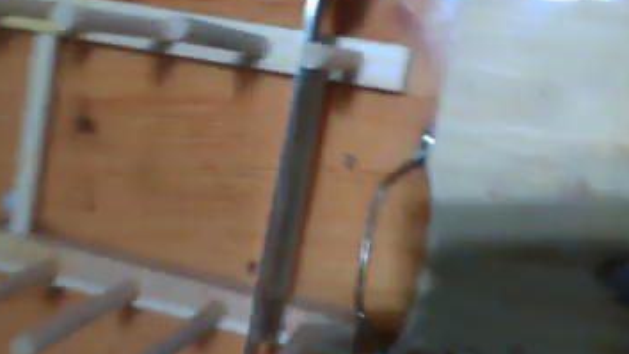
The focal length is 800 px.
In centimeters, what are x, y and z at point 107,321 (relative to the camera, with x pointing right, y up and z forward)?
(-9.3, -6.5, 36.0)

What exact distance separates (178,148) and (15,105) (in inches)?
2.98

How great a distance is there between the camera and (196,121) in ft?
1.143

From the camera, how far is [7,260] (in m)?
0.360

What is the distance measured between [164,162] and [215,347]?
0.085 meters

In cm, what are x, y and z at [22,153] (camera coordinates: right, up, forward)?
(-13.0, 1.0, 35.6)

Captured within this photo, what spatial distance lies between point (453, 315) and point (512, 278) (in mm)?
28

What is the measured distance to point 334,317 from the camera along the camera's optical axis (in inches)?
13.77

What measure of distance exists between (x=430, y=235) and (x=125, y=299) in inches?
5.36

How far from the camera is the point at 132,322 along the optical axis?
1.177 ft

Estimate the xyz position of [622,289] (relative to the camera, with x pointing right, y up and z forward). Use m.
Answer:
(0.122, -0.044, 0.320)

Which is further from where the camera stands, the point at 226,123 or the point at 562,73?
the point at 226,123

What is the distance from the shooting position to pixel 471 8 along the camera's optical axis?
0.333 metres

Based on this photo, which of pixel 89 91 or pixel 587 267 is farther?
pixel 89 91

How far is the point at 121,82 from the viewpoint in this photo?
350 mm

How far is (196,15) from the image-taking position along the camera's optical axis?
1.129 feet

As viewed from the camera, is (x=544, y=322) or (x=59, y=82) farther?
(x=59, y=82)

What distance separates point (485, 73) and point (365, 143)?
0.058 metres

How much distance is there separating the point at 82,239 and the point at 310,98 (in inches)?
4.83

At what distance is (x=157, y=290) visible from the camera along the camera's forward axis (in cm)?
35.3

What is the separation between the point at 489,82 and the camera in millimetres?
320
